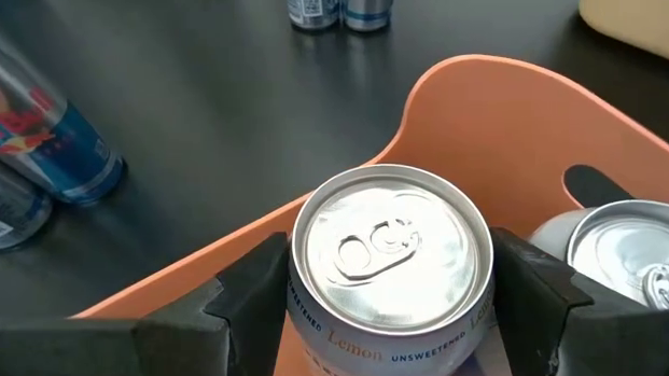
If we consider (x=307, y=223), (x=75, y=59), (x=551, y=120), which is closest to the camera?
(x=307, y=223)

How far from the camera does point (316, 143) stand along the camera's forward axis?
0.28 metres

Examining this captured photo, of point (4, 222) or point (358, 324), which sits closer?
point (358, 324)

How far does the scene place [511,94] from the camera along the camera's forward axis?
0.482ft

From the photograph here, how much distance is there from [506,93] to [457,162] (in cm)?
4.3

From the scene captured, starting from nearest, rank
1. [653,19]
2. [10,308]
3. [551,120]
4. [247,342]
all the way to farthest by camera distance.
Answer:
[247,342]
[551,120]
[10,308]
[653,19]

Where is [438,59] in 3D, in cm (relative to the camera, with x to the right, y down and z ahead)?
(9.6, -11.7, 31.9)

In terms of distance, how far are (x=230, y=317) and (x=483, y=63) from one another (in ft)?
0.45

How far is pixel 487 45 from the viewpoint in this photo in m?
0.33

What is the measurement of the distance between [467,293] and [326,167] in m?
0.19

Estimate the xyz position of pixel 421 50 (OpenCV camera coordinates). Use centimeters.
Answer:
(8.2, -12.9, 32.6)

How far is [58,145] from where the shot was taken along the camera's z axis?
22.2 cm

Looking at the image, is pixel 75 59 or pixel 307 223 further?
pixel 75 59

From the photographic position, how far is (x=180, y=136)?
0.943ft

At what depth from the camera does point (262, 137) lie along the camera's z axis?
282 mm

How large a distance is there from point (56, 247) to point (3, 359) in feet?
0.85

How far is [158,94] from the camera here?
1.032ft

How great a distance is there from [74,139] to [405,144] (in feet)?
0.70

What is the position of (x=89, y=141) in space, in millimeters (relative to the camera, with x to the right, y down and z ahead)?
(-167, -32, 241)

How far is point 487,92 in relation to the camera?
152mm

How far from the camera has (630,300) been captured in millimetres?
65

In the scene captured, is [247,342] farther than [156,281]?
No

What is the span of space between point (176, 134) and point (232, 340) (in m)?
0.26
